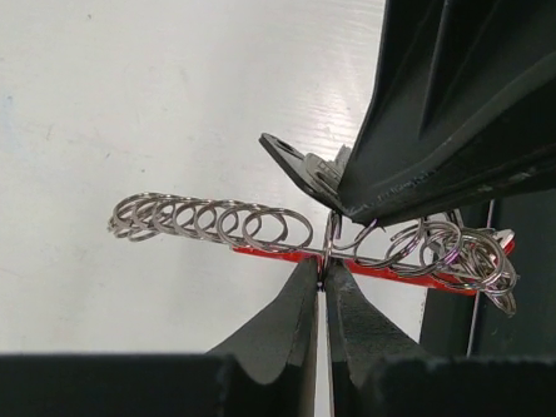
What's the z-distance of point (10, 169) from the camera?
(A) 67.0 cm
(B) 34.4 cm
(B) 34.4 cm
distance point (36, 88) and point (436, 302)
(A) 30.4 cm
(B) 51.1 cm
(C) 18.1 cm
(A) 30.4 cm
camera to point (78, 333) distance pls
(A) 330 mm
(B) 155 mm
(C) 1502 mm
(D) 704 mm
(A) 330 mm
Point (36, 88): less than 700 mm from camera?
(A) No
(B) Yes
(B) Yes
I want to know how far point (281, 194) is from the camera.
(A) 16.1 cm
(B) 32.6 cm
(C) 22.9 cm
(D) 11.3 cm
(B) 32.6 cm
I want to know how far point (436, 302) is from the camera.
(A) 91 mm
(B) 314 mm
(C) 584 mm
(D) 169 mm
(B) 314 mm
